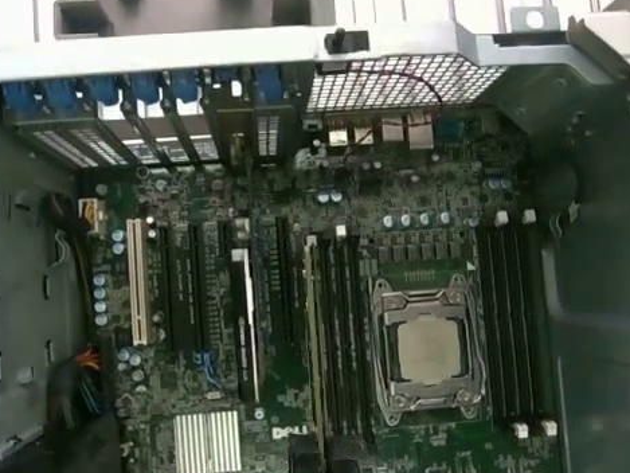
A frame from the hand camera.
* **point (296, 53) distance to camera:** 9.4 inches
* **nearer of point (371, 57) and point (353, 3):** point (371, 57)
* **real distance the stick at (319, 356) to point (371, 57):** 8.3 inches
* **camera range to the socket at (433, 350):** 14.8 inches
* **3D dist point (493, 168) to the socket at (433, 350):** 5.5 inches
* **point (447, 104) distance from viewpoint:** 14.2 inches
